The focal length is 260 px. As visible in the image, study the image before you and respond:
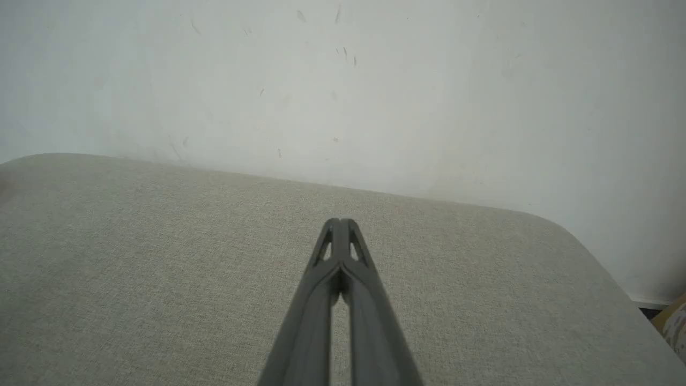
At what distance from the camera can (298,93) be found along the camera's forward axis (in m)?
0.511

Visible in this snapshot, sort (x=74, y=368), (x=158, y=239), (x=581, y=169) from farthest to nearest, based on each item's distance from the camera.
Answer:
1. (x=581, y=169)
2. (x=158, y=239)
3. (x=74, y=368)

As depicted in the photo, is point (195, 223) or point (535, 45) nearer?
point (195, 223)

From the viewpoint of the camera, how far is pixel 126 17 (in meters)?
0.472

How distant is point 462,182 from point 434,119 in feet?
0.520

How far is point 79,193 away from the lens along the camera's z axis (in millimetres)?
380

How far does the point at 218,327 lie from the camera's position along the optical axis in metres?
0.233

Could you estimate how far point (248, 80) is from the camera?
51.0 centimetres

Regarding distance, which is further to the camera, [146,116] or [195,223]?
[146,116]

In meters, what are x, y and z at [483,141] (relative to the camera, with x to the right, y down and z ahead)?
(0.280, -0.099, 0.514)

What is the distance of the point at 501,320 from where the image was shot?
0.855 ft

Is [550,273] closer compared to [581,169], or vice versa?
[550,273]

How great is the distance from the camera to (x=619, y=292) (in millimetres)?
321

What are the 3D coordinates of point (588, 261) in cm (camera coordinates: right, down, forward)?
(35.9, 10.2, 37.0)

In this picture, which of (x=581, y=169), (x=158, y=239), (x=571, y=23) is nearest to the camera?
(x=158, y=239)

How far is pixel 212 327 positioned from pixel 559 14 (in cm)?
61.5

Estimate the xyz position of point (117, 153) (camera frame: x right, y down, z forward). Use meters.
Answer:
(-0.587, -0.100, 0.679)

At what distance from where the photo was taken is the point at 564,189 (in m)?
0.542

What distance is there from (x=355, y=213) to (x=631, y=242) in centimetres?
68.9

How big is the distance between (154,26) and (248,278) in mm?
510

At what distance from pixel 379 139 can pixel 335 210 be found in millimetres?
217

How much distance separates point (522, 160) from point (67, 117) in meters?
1.062

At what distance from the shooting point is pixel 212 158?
639mm
